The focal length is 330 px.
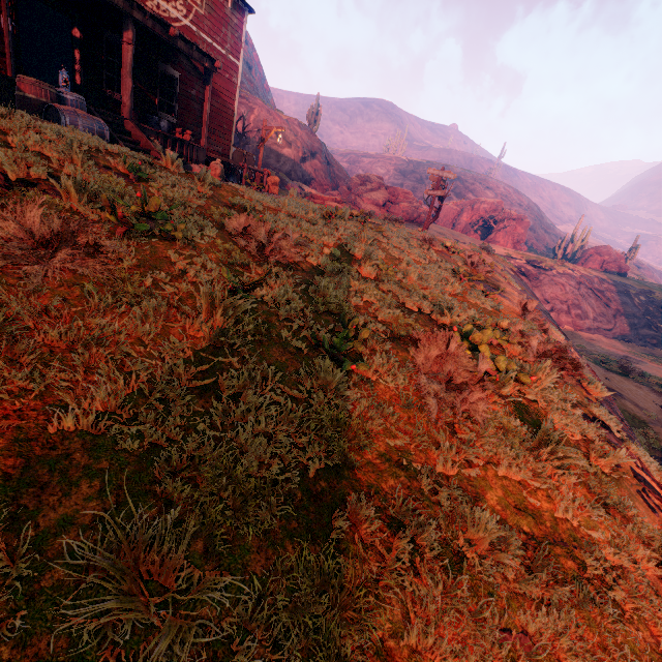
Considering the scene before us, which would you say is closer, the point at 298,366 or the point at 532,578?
the point at 532,578

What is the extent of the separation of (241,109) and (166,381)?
35.1 meters

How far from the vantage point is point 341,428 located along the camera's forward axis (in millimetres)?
2881

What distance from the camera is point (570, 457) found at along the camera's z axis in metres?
3.42

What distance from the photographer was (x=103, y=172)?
517 cm

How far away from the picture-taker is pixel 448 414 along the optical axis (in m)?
3.46

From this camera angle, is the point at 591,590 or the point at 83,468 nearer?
the point at 83,468

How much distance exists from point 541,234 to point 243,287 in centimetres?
7147

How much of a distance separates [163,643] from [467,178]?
7117cm

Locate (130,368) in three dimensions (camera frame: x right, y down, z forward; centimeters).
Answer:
(-157, 30, 260)

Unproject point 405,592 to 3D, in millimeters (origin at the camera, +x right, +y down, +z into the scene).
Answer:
(457, 1592, 2018)

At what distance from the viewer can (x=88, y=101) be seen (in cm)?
1020

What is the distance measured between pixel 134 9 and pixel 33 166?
789cm

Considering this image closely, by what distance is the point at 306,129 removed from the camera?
34688 mm

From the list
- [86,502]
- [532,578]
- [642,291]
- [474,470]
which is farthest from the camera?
[642,291]

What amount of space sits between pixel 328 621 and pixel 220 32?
18.8 metres

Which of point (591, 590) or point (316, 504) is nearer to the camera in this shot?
point (316, 504)

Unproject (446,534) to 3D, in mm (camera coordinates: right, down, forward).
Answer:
(837, 1475, 2402)

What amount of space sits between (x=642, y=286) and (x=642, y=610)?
146 feet

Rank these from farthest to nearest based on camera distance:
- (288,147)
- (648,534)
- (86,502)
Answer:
(288,147), (648,534), (86,502)

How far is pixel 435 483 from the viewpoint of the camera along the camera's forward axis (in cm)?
279

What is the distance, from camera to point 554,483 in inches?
124

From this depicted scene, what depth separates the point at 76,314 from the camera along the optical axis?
9.30 feet
